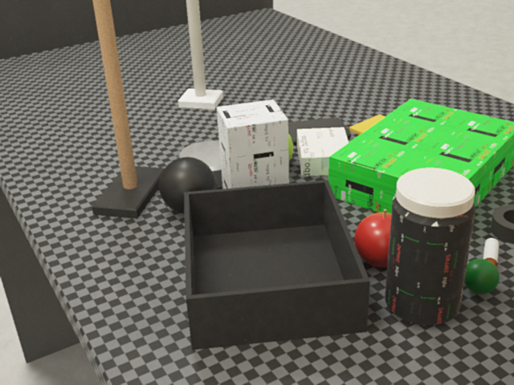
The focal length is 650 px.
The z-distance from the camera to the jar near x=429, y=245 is 0.564 meters.
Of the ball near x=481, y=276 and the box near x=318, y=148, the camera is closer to the ball.
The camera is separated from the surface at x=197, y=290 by 0.669 meters.
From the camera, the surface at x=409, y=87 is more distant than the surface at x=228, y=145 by 0.398 meters.
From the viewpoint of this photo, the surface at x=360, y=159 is 0.789 meters away.
